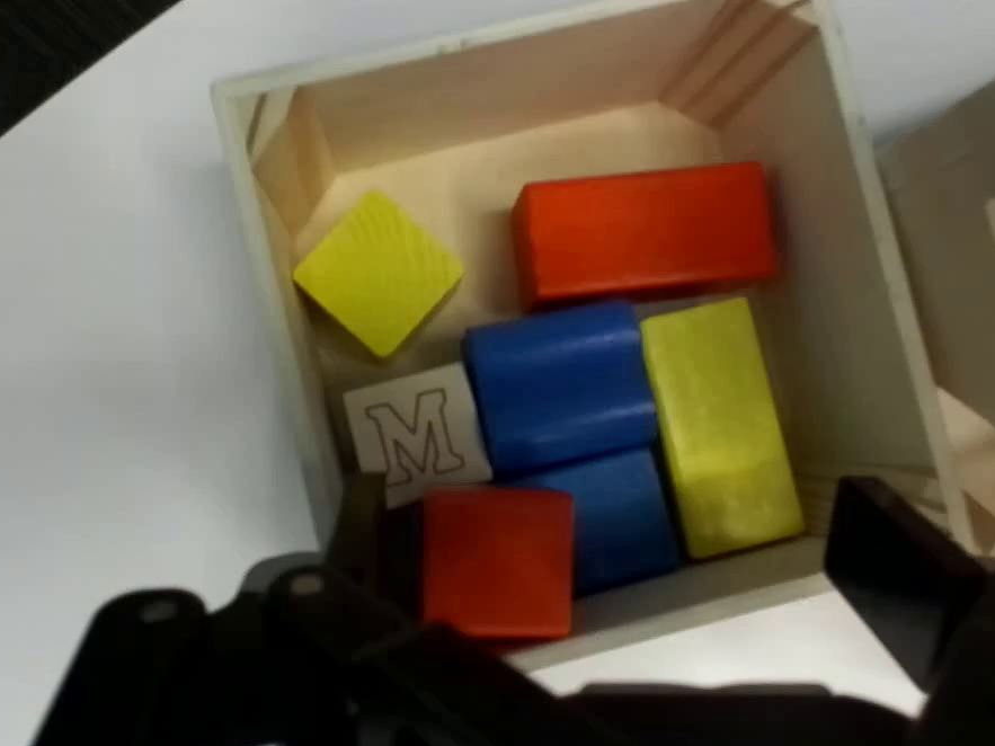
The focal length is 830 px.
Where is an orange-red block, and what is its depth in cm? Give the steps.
Position in the image: (498, 561)
Edges: (498, 488), (498, 640)
Span in pixels = 640 - 488 = 152 px
Actual span ≈ 3.0 cm
Distance = focal length * actual span / span in pixels = 830 * 3.0 / 152 = 16.4 cm
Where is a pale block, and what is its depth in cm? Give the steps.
Position in the image: (416, 434)
Edges: (355, 453), (478, 420)
Span in pixels = sqrt((478 - 355)^2 + (453 - 420)^2) = 127 px
Actual span ≈ 3.0 cm
Distance = focal length * actual span / span in pixels = 830 * 3.0 / 127 = 19.6 cm
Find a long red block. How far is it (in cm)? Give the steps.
Position in the image: (645, 230)
Edges: (639, 172), (652, 300)
Span in pixels = sqrt((652 - 639)^2 + (300 - 172)^2) = 129 px
Actual span ≈ 3.1 cm
Distance = focal length * actual span / span in pixels = 830 * 3.1 / 129 = 19.9 cm
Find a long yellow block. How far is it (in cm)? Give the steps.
Position in the image: (722, 428)
Edges: (689, 307), (747, 547)
Span in pixels = sqrt((747 - 689)^2 + (547 - 307)^2) = 247 px
Actual span ≈ 5.9 cm
Distance = focal length * actual span / span in pixels = 830 * 5.9 / 247 = 19.8 cm
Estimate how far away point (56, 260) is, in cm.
22.6
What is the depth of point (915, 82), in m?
0.241
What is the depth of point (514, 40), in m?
0.174
